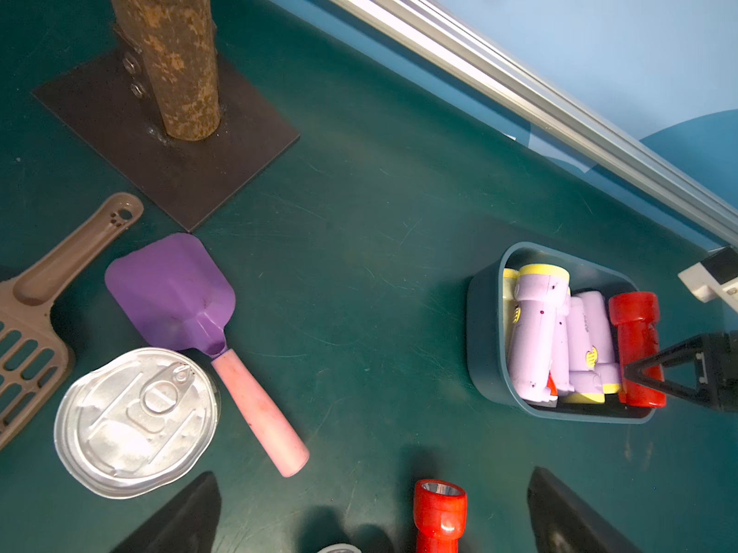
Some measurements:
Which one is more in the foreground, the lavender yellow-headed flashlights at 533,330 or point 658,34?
the lavender yellow-headed flashlights at 533,330
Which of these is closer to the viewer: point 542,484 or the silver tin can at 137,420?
point 542,484
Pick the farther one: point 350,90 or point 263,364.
point 350,90
